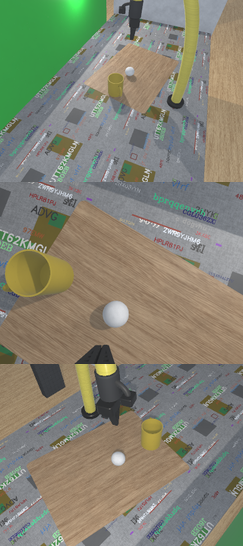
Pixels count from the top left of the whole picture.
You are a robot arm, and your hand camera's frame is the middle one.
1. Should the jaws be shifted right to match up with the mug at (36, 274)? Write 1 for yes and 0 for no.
0
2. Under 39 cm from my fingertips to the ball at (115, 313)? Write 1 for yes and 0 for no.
1
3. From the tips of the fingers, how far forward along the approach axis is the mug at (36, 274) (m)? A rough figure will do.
0.23 m.
